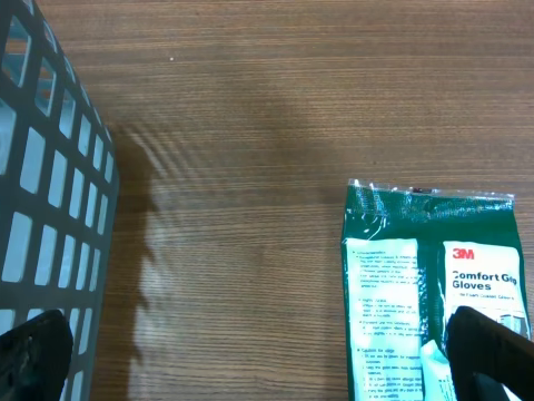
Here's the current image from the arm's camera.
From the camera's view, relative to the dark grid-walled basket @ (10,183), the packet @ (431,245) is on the right.
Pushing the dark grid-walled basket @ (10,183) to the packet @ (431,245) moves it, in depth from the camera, farther
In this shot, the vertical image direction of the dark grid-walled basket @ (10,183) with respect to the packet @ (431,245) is up.
